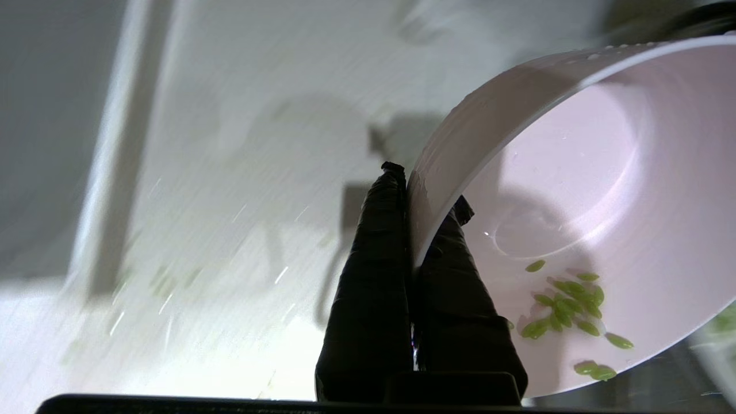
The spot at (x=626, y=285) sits 171 millimeters from the camera.
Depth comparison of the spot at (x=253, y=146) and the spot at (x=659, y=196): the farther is the spot at (x=253, y=146).
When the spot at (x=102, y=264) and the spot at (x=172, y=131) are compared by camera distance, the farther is the spot at (x=172, y=131).
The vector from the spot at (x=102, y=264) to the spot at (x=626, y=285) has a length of 385 millimeters.
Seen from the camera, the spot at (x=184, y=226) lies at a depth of 367 millimeters.
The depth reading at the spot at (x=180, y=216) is 368 millimeters.
